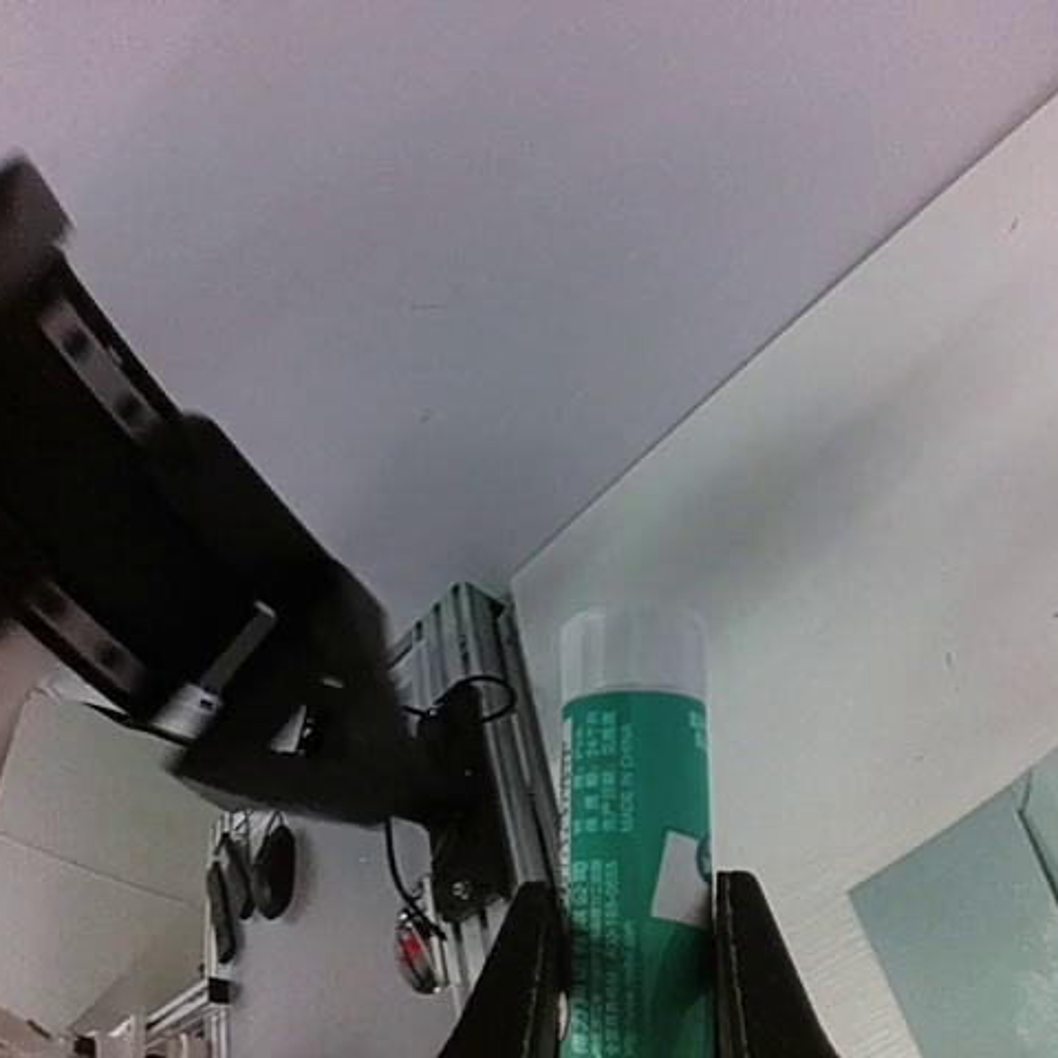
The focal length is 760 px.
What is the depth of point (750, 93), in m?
0.476
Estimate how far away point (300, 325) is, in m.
0.494
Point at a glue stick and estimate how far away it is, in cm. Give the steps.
Location: (635, 792)
Endpoints: (560, 830), (710, 830)
Apparent span = 710 - 560 = 150 px
Physical span ~ 1.9 cm
Distance = focal length * physical span / apparent span = 760 * 1.9 / 150 = 9.6 cm
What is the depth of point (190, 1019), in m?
0.660
